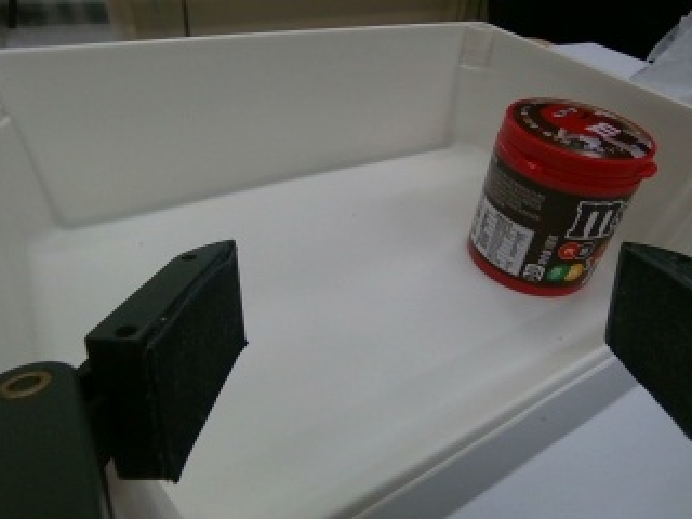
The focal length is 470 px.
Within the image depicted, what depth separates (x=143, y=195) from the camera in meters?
0.252

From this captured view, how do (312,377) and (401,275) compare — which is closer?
(312,377)

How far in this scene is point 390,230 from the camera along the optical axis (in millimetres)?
255

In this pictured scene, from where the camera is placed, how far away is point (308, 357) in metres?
0.190

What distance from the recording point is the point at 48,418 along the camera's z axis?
0.055m

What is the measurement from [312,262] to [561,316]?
12.1 centimetres

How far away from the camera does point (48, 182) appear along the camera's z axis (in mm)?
229

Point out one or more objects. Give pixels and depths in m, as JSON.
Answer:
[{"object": "jar", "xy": [561, 195], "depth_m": 0.185}]

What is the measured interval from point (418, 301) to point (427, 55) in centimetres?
16.8

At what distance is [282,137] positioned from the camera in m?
0.273

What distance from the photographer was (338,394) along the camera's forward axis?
177mm

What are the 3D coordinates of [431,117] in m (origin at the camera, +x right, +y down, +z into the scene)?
(0.059, -0.097, 0.319)

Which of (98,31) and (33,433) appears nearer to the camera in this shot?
(33,433)

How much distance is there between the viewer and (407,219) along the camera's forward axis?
0.264 m

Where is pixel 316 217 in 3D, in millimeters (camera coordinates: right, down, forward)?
(-16, -23, 262)

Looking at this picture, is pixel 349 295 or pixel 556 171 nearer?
pixel 556 171

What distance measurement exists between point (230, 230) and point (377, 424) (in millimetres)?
132

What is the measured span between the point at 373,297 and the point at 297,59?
0.137 meters
